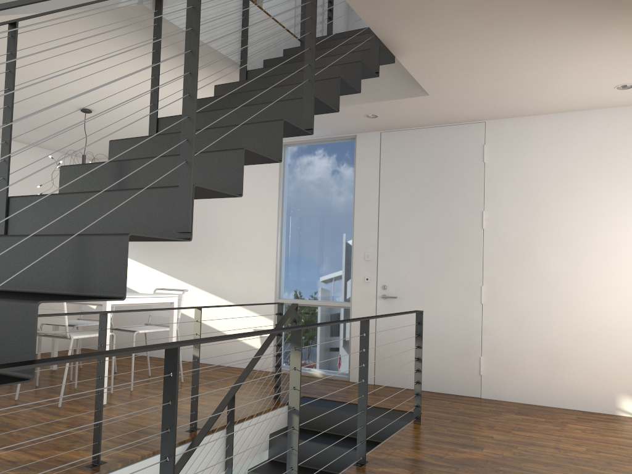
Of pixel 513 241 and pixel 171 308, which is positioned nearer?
pixel 171 308

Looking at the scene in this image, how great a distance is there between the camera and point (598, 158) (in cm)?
399

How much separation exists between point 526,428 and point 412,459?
3.52ft

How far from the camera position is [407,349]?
4568 mm

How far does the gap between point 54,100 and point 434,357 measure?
11.8ft

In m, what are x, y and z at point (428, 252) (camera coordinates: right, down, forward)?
(0.93, 0.01, 4.53)

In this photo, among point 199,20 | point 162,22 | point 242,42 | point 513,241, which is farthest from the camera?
point 513,241

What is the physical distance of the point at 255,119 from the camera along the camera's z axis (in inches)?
95.4

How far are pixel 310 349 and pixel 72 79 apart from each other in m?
2.96

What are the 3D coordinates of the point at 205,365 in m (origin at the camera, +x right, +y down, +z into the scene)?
(-1.10, 1.13, 5.42)

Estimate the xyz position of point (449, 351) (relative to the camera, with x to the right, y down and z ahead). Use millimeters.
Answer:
(1076, 806, 4404)

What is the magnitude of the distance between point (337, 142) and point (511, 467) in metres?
3.24

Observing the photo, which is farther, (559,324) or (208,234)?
(208,234)

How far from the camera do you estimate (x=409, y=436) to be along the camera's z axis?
3170 mm

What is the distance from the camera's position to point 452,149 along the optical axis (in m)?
4.49

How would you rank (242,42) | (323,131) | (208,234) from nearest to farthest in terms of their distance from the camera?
(242,42)
(323,131)
(208,234)

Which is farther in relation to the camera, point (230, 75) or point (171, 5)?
point (230, 75)

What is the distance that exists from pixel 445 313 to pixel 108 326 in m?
2.56

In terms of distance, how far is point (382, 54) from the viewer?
307 centimetres

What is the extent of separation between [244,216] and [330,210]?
91cm

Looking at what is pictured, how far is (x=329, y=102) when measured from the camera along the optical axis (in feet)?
8.32

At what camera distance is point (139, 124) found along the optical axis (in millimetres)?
4818

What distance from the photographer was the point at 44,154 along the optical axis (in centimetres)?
591
